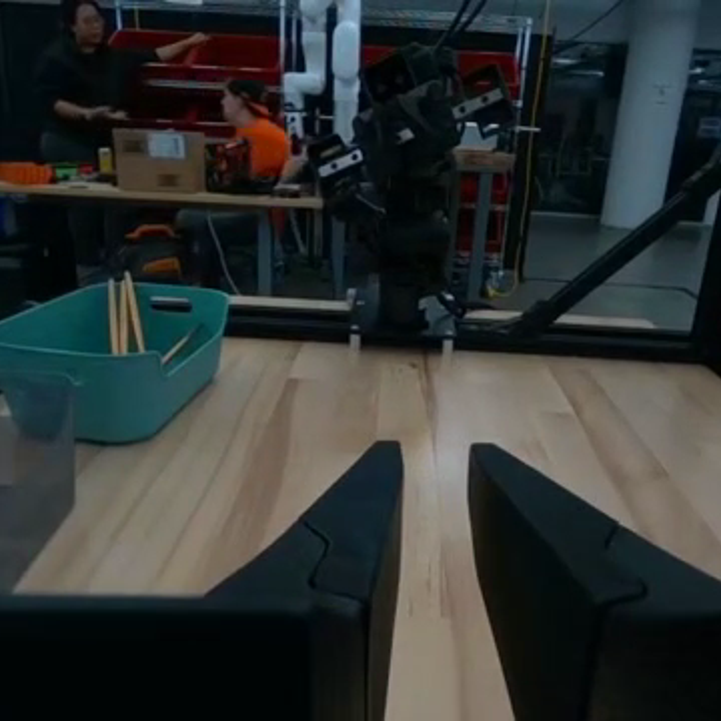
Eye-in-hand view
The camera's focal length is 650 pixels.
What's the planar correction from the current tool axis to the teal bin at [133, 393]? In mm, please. Left by 200 mm and down by 129 mm
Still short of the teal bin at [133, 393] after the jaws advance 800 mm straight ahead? No
